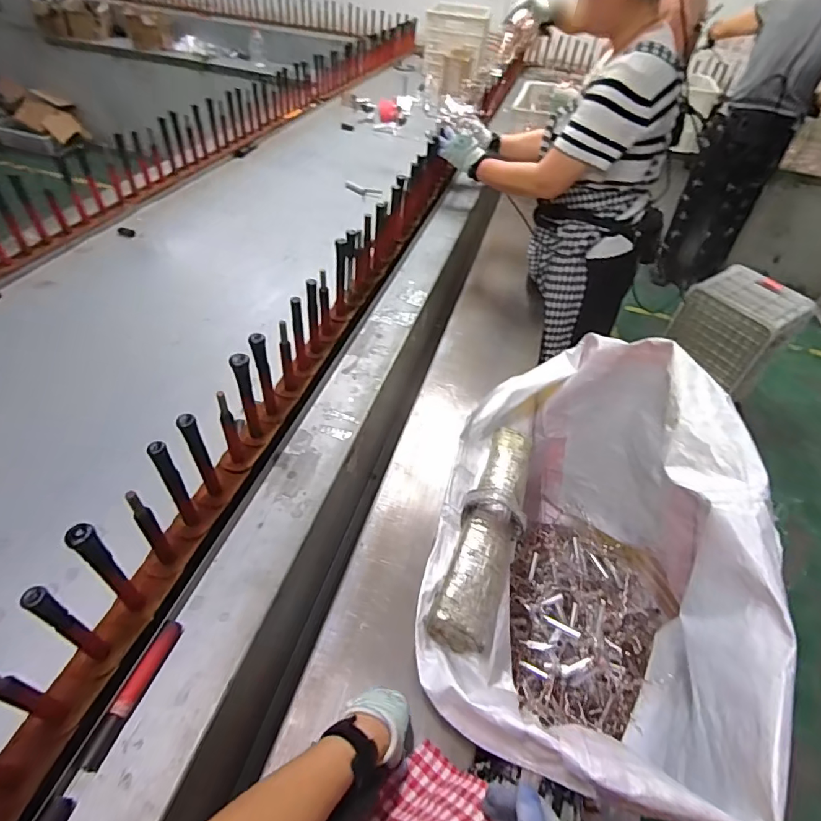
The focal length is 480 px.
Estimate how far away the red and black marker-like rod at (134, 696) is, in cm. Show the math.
Endpoints: (175, 622), (83, 771)
Actual size ~ 17.1 cm
Size in pixels = sqrt((175 - 83)**2 + (771 - 622)**2) = 175 px
Depth = focal length * actual size / size in pixels = 480 * 17.1 / 175 = 46.9 cm
